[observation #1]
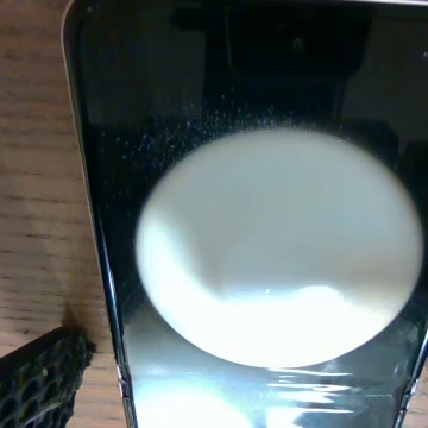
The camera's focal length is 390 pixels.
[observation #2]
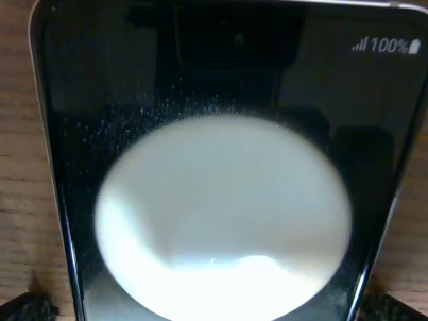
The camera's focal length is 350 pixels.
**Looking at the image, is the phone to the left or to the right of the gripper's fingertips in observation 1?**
right

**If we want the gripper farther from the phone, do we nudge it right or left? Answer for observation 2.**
left

